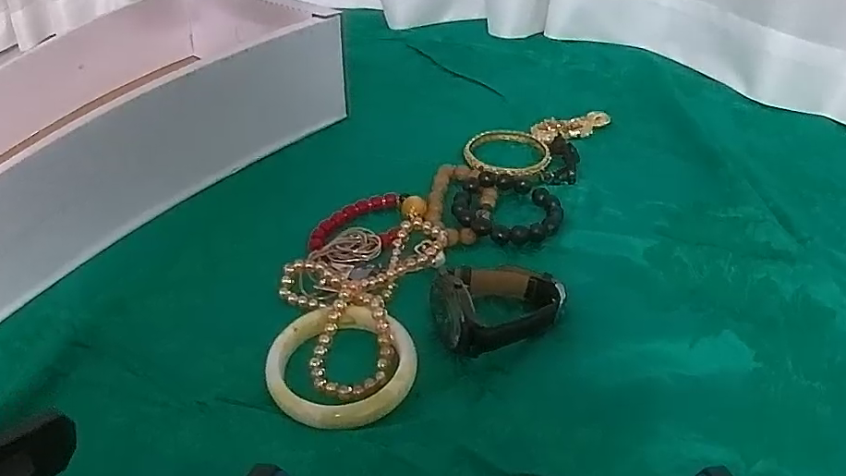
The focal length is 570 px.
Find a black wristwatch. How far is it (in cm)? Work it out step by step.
Pixel: (495, 308)
Opposite edges: (430, 312), (562, 312)
Apparent size = 562 - 430 = 132 px
Actual size: about 7.1 cm
Depth = focal length * actual size / apparent size = 570 * 7.1 / 132 = 30.7 cm
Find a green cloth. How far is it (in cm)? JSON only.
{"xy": [775, 337], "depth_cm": 31.6}
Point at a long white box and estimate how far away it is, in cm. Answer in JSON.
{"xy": [64, 217], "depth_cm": 30.8}
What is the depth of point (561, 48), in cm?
60.8
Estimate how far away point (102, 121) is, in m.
0.297
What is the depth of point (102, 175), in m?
0.318
